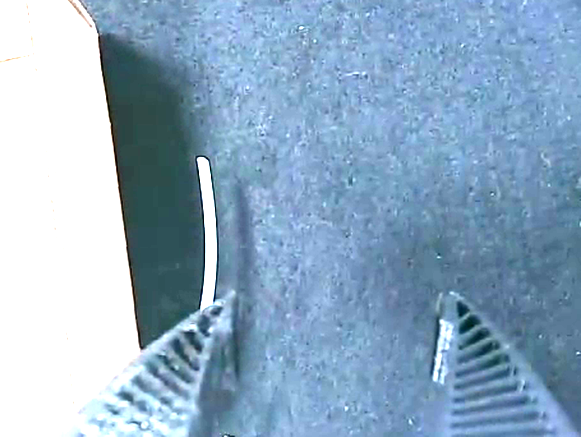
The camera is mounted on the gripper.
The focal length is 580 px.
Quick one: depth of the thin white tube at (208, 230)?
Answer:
18.4 centimeters.
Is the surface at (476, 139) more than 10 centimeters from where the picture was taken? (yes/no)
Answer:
Yes.
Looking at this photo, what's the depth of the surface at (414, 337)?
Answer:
17.1 centimeters.
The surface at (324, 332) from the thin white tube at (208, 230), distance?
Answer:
4.9 centimeters.
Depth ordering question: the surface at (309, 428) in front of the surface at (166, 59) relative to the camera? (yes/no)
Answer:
Yes.
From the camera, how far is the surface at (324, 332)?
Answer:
17.4 centimeters.
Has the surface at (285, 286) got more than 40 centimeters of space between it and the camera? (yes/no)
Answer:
No.
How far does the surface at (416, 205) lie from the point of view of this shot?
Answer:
17.8 centimeters.
